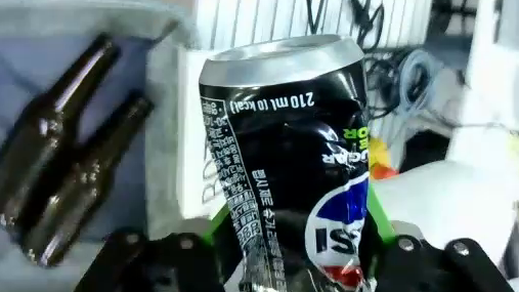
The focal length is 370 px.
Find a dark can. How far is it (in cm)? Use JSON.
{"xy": [284, 101], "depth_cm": 9.4}
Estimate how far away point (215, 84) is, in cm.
9.9
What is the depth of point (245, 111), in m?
0.097
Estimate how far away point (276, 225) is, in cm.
10.7
